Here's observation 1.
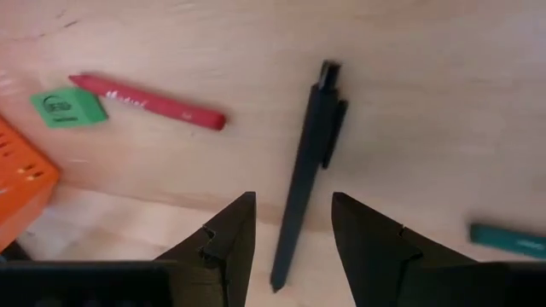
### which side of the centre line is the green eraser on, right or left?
Left.

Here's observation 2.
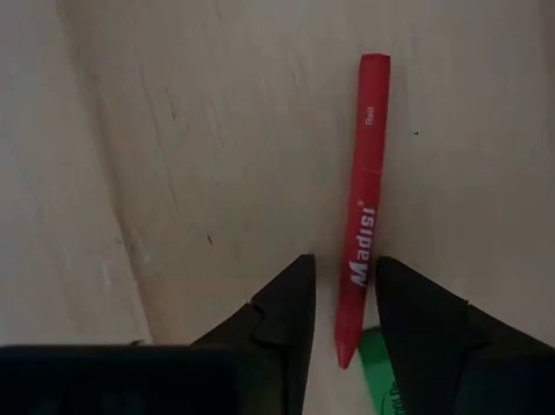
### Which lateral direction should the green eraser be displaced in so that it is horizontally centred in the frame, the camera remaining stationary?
Left.

